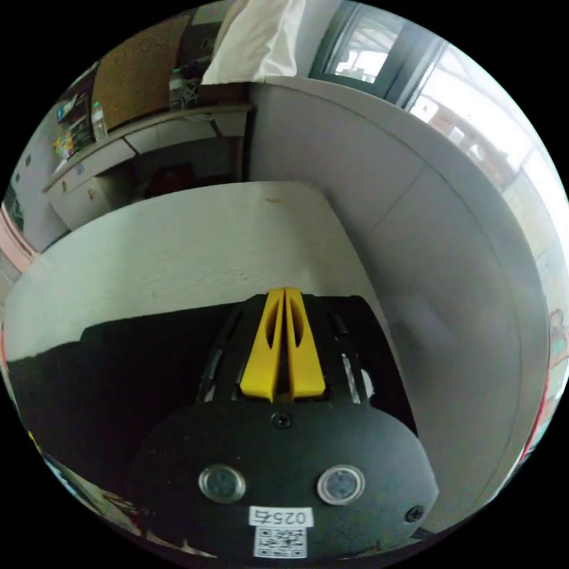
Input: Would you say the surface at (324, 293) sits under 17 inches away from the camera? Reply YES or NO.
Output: YES
